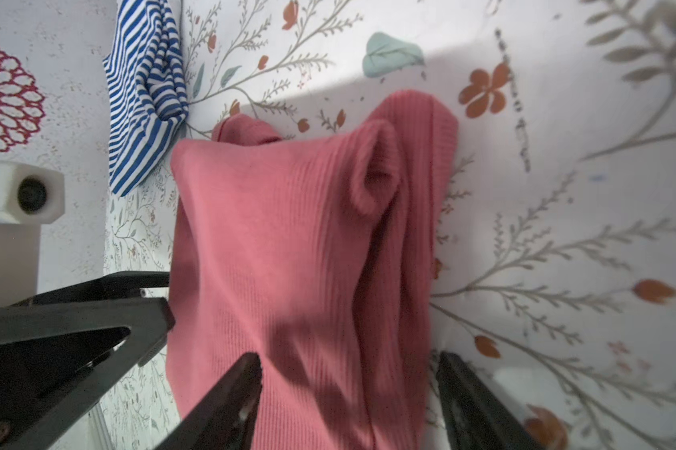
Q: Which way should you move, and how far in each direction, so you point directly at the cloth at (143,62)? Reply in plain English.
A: 18.1 cm to the left and 9.6 cm up in the end effector's frame.
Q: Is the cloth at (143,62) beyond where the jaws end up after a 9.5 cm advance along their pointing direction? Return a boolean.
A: True
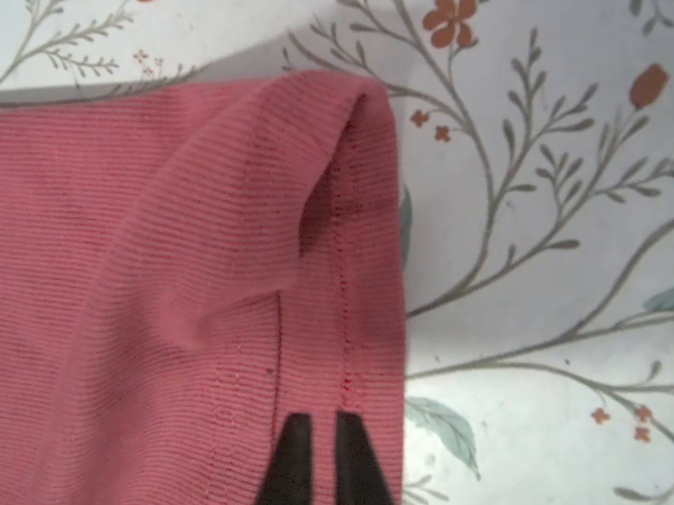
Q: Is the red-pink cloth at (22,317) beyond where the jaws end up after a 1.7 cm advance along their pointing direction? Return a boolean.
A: True
